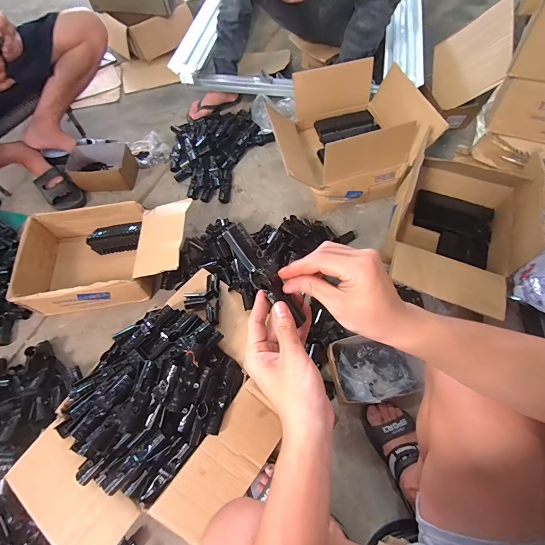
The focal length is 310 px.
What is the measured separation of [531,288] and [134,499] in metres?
1.012

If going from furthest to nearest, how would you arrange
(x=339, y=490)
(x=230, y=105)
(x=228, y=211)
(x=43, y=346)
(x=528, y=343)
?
(x=230, y=105)
(x=228, y=211)
(x=43, y=346)
(x=339, y=490)
(x=528, y=343)

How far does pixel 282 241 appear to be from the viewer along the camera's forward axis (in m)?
0.847

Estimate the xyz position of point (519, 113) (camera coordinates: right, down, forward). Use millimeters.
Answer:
(579, -373, 715)

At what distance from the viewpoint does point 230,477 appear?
2.009ft

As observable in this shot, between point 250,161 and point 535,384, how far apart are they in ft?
3.396

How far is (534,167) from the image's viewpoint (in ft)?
2.324

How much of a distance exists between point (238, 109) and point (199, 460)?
1.246m

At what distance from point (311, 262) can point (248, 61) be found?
1.483 meters

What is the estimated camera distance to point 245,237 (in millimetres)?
328

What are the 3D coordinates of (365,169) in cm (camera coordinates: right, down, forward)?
(27.5, -30.7, 90.7)

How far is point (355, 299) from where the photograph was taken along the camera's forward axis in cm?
29.8

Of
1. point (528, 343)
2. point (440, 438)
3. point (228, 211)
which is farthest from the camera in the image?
point (228, 211)

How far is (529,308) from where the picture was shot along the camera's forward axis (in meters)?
0.784

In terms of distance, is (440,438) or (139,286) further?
(139,286)

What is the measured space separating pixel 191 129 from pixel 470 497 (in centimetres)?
126.8

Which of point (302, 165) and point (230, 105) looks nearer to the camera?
point (302, 165)

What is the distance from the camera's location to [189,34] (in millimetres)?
1117

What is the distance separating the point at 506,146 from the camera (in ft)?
2.593

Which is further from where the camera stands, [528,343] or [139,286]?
[139,286]

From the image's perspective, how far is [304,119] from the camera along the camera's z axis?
1.044 metres

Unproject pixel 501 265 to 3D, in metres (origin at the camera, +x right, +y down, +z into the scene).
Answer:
(0.599, -0.020, 0.799)

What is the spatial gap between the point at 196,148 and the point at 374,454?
1083 millimetres
